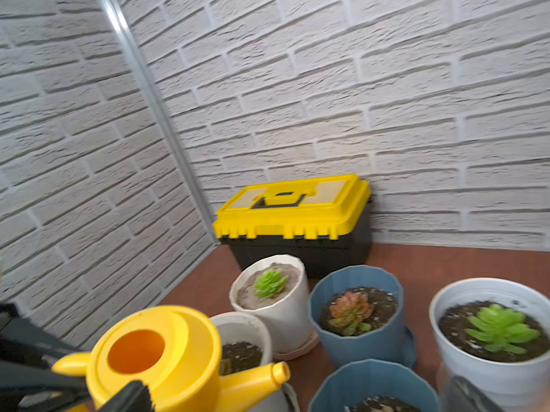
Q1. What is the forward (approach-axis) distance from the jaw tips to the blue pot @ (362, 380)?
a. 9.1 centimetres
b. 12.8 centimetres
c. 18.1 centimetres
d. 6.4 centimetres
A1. c.

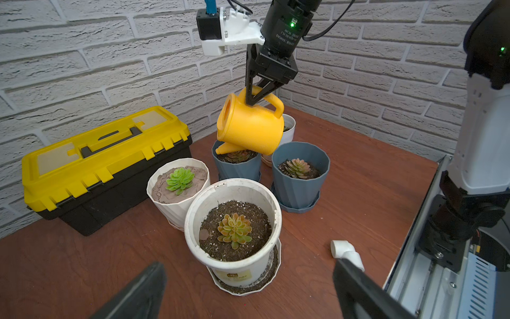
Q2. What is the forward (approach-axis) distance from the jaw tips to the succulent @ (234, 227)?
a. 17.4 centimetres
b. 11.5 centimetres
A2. a.

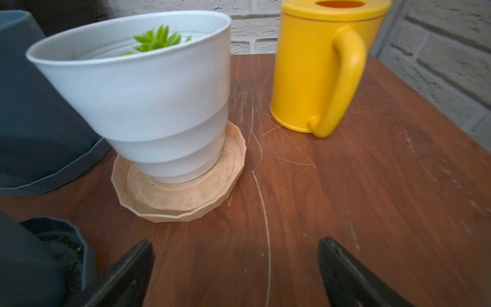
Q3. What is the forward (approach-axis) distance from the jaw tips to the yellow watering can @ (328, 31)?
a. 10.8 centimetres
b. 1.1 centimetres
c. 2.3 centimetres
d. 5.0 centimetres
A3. a.

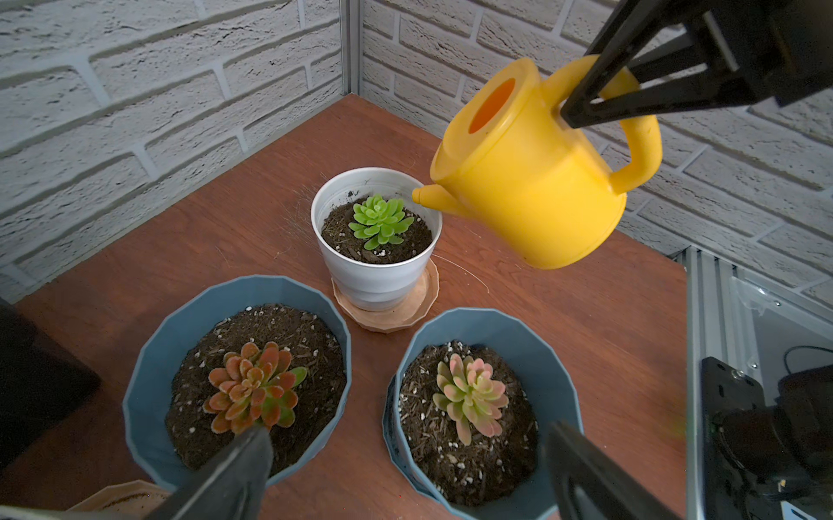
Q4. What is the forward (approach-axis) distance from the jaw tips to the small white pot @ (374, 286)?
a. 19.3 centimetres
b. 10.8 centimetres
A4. a.

